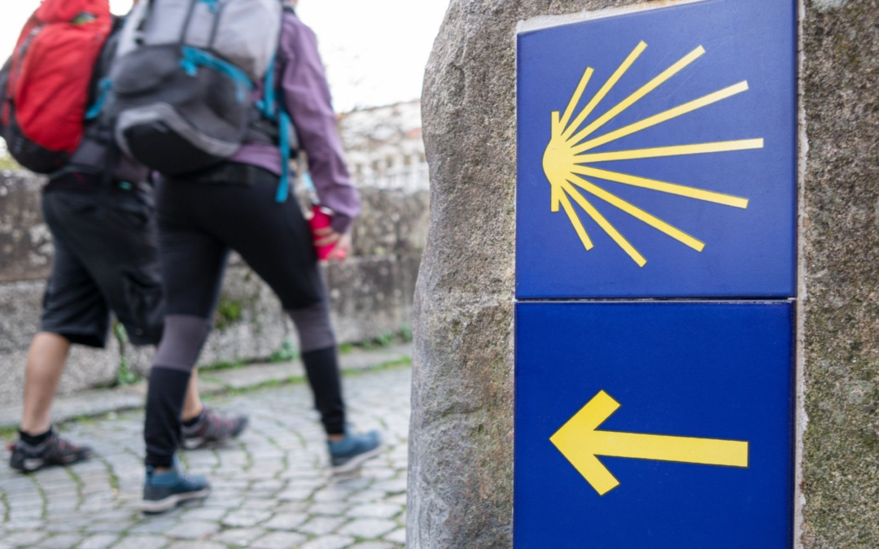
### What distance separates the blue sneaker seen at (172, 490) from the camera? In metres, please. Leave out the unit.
3.572

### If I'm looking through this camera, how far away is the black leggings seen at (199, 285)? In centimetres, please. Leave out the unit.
364.9

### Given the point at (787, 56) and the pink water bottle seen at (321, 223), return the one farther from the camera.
pink water bottle seen at (321, 223)

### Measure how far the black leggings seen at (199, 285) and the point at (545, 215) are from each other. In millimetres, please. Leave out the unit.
1401

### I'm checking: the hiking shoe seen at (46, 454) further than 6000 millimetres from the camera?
No.

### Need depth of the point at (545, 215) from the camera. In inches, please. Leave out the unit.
104.8

